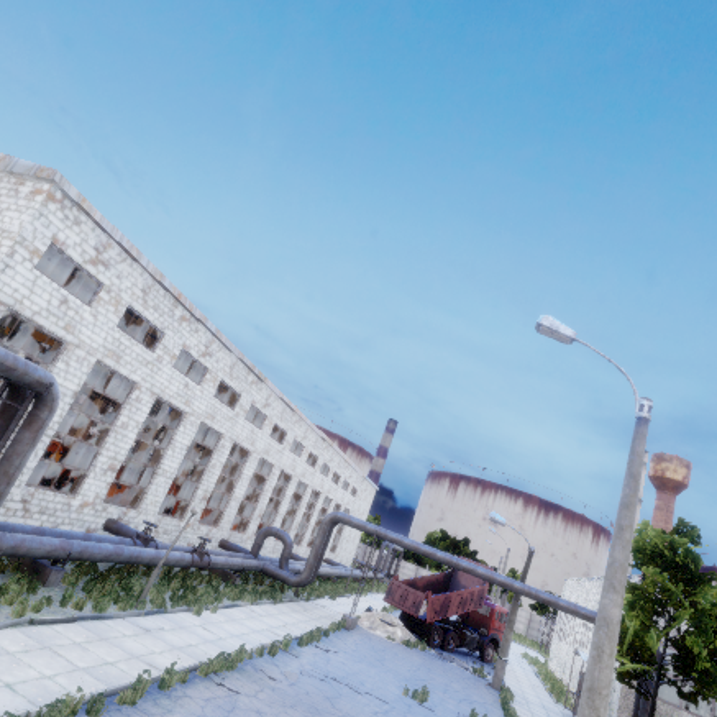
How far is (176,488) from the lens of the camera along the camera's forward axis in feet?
174

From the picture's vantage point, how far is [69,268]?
2707cm

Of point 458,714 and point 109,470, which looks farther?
point 109,470

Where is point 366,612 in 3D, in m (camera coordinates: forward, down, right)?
(33.14, 15.42, 0.43)

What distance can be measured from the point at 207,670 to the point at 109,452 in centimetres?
1189

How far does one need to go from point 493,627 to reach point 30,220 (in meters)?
37.1

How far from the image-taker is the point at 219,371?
28999 mm

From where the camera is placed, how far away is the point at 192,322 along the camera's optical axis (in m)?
25.6

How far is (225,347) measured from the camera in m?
28.9

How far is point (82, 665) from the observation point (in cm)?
1150

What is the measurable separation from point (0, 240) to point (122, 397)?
375 inches

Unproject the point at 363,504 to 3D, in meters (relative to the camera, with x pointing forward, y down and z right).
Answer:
(69.48, 18.76, 0.50)

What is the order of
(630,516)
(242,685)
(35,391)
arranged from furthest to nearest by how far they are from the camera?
(242,685)
(35,391)
(630,516)

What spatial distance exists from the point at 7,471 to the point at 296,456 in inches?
1206

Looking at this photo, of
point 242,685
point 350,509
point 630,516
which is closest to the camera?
point 630,516

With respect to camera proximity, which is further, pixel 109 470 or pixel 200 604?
pixel 109 470

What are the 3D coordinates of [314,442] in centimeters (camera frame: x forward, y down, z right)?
(4618, 718, -394)

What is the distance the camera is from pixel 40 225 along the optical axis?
54.6 ft

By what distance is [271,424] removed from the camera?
122 ft

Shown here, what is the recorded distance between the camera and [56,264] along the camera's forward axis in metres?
27.9

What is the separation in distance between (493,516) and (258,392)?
15.9m

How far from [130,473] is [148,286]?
29.6 meters

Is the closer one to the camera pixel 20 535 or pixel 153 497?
pixel 20 535
